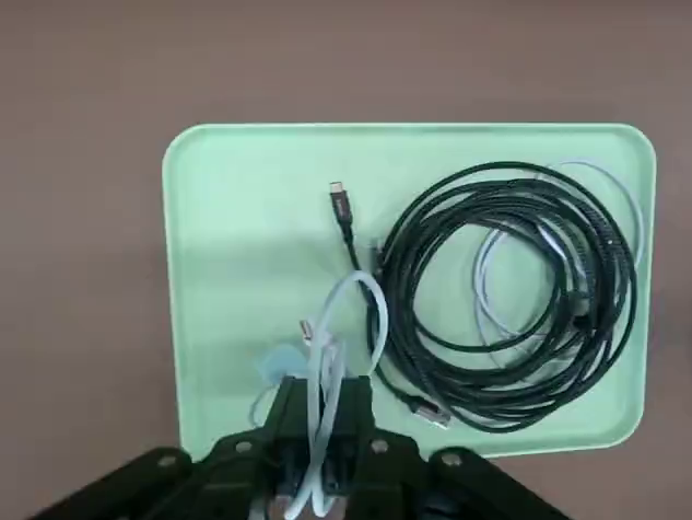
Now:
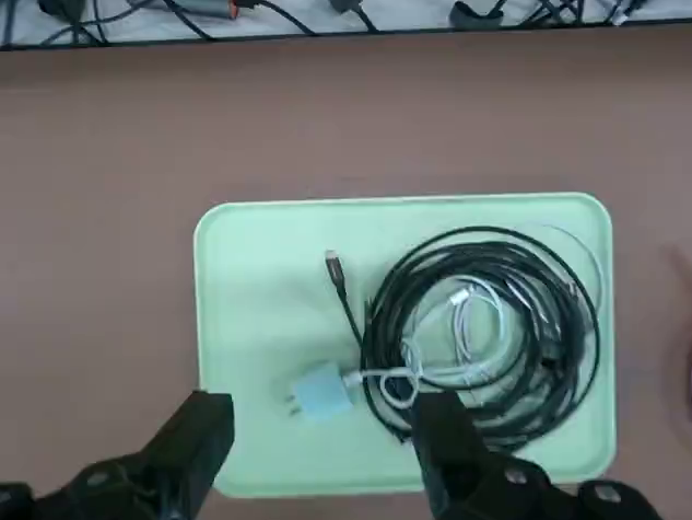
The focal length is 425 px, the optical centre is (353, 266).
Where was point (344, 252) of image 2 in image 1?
[351, 187]
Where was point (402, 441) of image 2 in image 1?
[414, 411]
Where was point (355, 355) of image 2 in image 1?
[360, 314]
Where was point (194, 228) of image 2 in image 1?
[162, 156]
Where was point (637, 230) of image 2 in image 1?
[682, 170]
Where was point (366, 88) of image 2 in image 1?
out of view
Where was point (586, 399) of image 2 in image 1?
[618, 359]
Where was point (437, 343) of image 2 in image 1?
[454, 298]
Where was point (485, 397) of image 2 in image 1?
[506, 360]
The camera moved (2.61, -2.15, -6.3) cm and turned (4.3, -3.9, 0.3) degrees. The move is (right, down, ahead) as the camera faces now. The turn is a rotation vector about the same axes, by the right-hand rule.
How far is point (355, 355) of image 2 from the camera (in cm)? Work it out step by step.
In image 1: (360, 314)
Lens distortion: small
Corrected for the turn = (360, 314) rotated by (-4.3, 3.9, -0.3) degrees = (390, 347)
Disparity in x = 390 - 355 = 35 px
Pixels from centre = 390 - 353 = 37 px
Depth = (focal length * move right - pixels from centre * move ahead) / disparity = (425 * 2.61 - 37 * (-6.3)) / 35 = (1109.25 - (-233.1)) / 35 = 1342.35 / 35 = 38.4 cm
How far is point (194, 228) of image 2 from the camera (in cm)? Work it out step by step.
In image 1: (162, 156)
Lens distortion: small
Corrected for the turn = (162, 156) rotated by (-4.3, 3.9, -0.3) degrees = (198, 193)
Disparity in y = 193 - 228 = -35 px
Pixels from centre = 193 - 266 = -73 px
Depth = (focal length * move down - pixels from centre * move ahead) / disparity = (425 * (-2.15) - (-73) * (-6.3)) / (-35) = (-913.75 - 459.9) / (-35) = -1373.65 / (-35) = 39.2 cm
